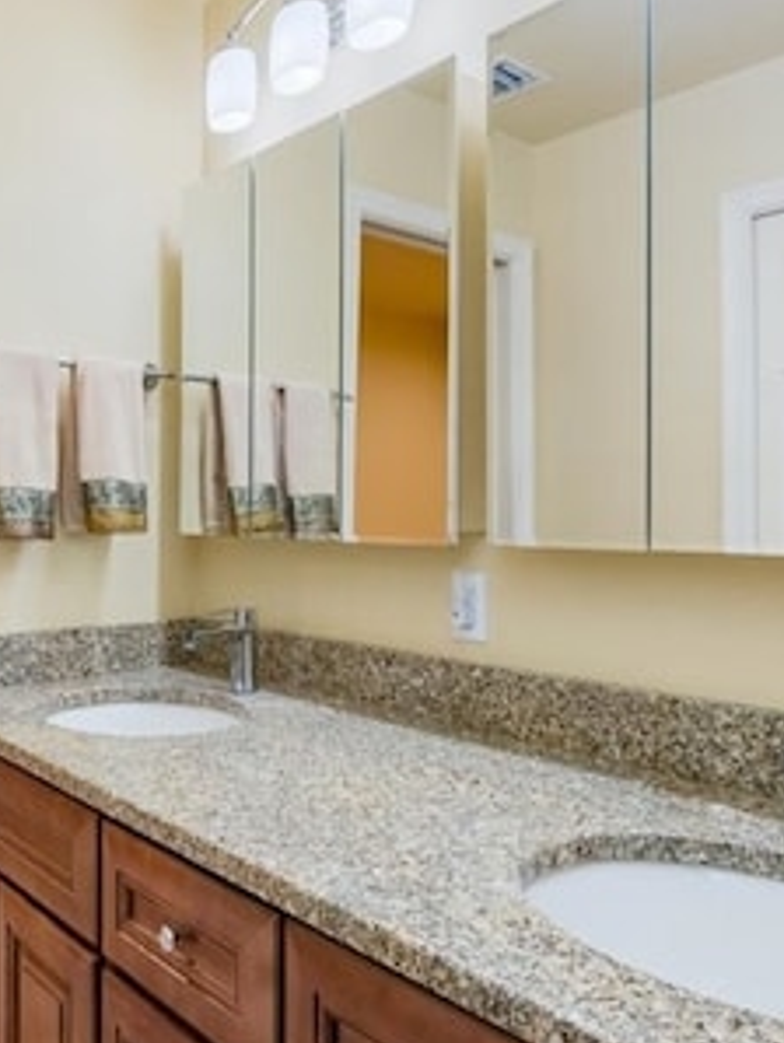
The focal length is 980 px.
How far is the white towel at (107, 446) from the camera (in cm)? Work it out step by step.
Endpoints: (109, 360), (114, 534)
Physical size: about 34.4 cm
Size in pixels = sqrt((114 - 109)^2 + (534 - 360)^2) = 174 px
Distance from the camera = focal length * physical size / size in pixels = 980 * 34.4 / 174 = 193.7 cm
